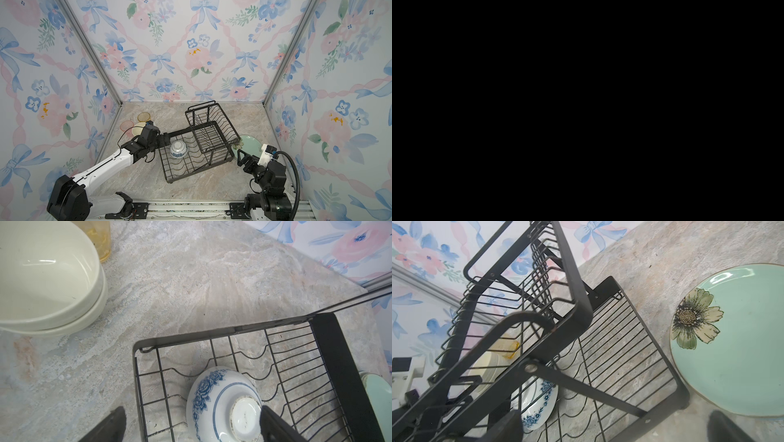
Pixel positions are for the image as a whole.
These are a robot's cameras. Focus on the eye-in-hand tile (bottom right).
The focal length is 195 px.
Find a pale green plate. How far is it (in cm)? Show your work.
Position in the image: (773, 346)
Endpoints: (765, 263), (765, 417)
Span in the image = 417 − 263 = 154 px
Physical span ≈ 19.0 cm
Depth = focal length × physical span ÷ span in the image = 195 × 19.0 ÷ 154 = 24.1 cm
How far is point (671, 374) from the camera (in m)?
0.323
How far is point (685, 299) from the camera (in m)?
0.329
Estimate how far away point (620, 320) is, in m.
0.455
